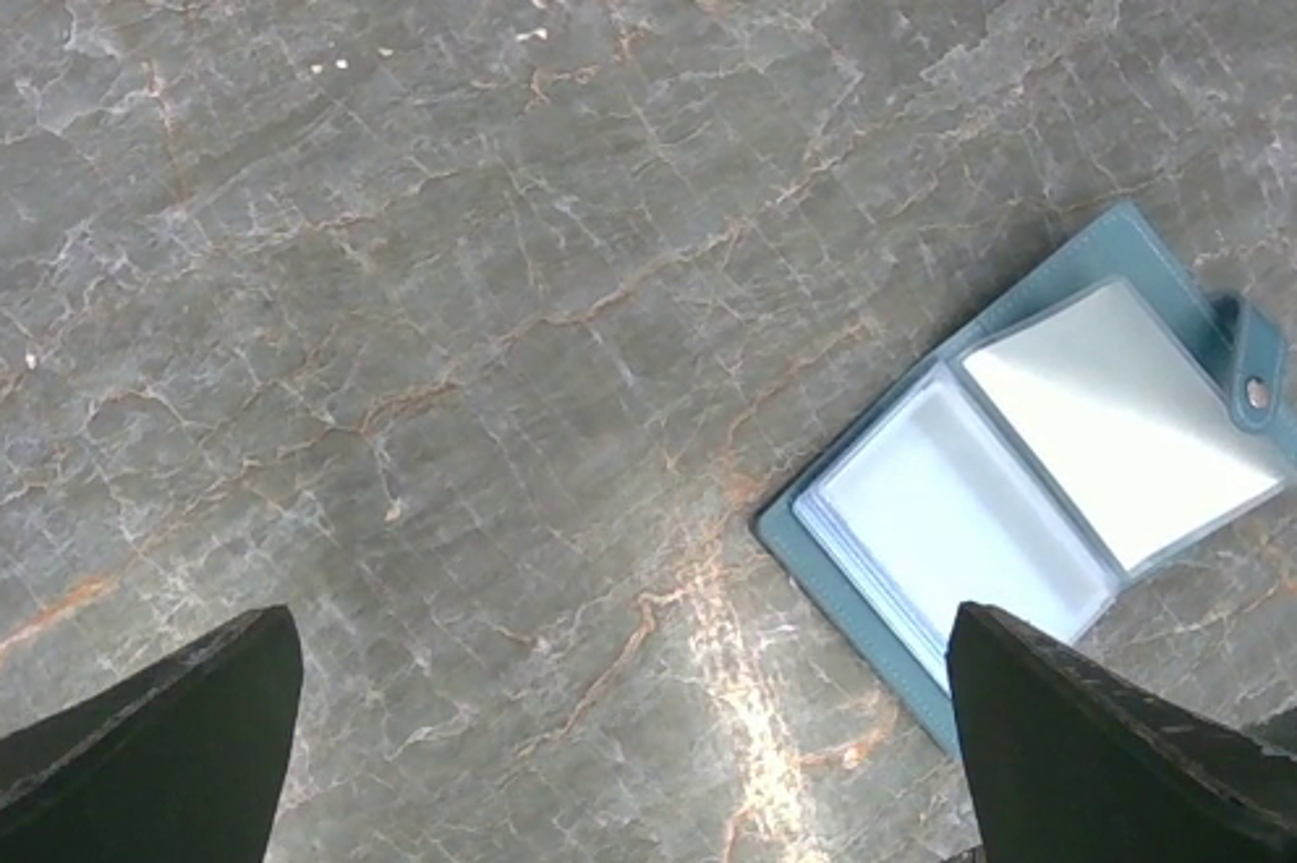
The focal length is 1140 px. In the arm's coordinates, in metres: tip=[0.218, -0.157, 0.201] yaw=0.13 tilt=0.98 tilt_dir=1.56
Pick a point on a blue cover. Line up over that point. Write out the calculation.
Blue cover: pixel (1225, 328)
Going straight down, the gripper lands at: (492, 610)
Gap right in the picture: about 0.220 m
Gap up in the picture: about 0.087 m
Picture right, in the arm's axes = (cos(yaw), sin(yaw)) = (cos(0.13), sin(0.13)) = (0.992, 0.130)
Picture up, in the arm's axes = (-sin(yaw), cos(yaw)) = (-0.130, 0.992)
Move = gap right * picture right + gap up * picture up = 0.220 * (0.992, 0.130) + 0.087 * (-0.130, 0.992) = (0.207, 0.115) m
Target = tip + move = (0.218, -0.157) + (0.207, 0.115) = (0.425, -0.042) m
Distance to move = sqrt(0.207^2 + 0.115^2) = 0.237 m
Lined up before the move (within 0.02 m)? 0.237 >= 0.02, so no
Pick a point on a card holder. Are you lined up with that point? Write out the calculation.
Card holder: pixel (1086, 432)
Going straight down, the gripper lands at: (492, 610)
Gap right in the picture: about 0.184 m
Gap up in the picture: about 0.056 m
Picture right, in the arm's axes = (cos(yaw), sin(yaw)) = (cos(0.13), sin(0.13)) = (0.992, 0.130)
Picture up, in the arm's axes = (-sin(yaw), cos(yaw)) = (-0.130, 0.992)
Move = gap right * picture right + gap up * picture up = 0.184 * (0.992, 0.130) + 0.056 * (-0.130, 0.992) = (0.175, 0.079) m
Target = tip + move = (0.218, -0.157) + (0.175, 0.079) = (0.393, -0.078) m
Distance to move = sqrt(0.175^2 + 0.079^2) = 0.192 m
Lined up (within 0.02 m)? 0.192 >= 0.02, so no
